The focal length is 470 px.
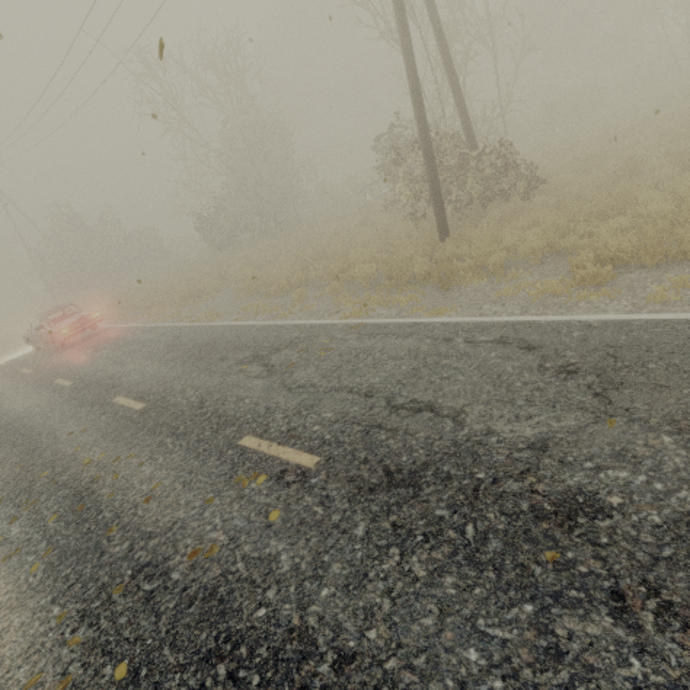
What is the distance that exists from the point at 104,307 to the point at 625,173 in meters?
24.8

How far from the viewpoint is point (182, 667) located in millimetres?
3435

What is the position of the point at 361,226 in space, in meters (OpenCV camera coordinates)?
(0.63, -4.67, 18.49)

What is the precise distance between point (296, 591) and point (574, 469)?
244 centimetres

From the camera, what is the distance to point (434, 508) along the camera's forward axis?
392cm

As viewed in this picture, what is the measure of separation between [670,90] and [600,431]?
25.0 m

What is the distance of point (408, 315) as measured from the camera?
8780 mm

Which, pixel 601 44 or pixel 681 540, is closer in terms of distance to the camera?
pixel 681 540

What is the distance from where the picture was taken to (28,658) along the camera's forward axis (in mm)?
4100

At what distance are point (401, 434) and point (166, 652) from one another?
2.87 m

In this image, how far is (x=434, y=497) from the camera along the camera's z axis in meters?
4.04

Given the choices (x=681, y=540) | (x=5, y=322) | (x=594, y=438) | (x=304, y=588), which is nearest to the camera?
(x=681, y=540)

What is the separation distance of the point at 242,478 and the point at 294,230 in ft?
68.8

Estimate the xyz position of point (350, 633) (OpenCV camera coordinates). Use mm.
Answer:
(30, 1994, 3186)

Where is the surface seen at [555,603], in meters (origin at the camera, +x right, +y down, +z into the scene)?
(1.30, 1.60, 2.90)

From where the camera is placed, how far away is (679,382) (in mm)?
4347

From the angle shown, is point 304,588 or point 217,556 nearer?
point 304,588

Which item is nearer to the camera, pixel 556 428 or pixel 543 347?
pixel 556 428

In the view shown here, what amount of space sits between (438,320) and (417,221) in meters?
7.32

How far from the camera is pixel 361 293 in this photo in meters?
11.3

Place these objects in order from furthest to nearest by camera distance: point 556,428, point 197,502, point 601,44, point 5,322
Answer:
point 5,322 > point 601,44 > point 197,502 > point 556,428

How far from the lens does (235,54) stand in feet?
74.5
